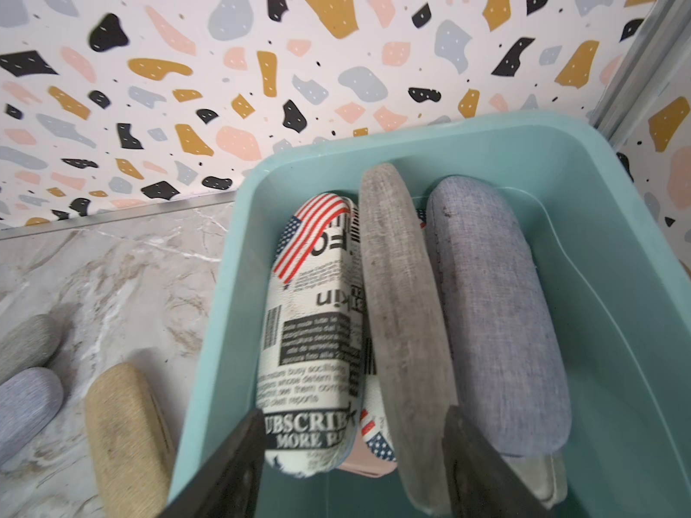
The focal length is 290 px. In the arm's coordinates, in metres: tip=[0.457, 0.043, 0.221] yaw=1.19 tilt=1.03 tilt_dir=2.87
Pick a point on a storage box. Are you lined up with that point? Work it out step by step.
Storage box: pixel (669, 450)
Where the gripper would land if it went straight down: (383, 436)
Gap right in the picture: about 0.126 m
Gap up in the picture: about -0.006 m
Picture right, in the arm's axes = (cos(yaw), sin(yaw)) = (cos(1.19), sin(1.19)) = (0.372, 0.928)
Picture up, in the arm's axes = (-sin(yaw), cos(yaw)) = (-0.928, 0.372)
Move = gap right * picture right + gap up * picture up = 0.126 * (0.372, 0.928) + (-0.006) * (-0.928, 0.372) = (0.052, 0.115) m
New position = tip + move = (0.457, 0.043) + (0.052, 0.115) = (0.509, 0.158) m
Length of the move = sqrt(0.052^2 + 0.115^2) = 0.126 m
Lined up (within 0.02 m)? 0.126 >= 0.02, so no
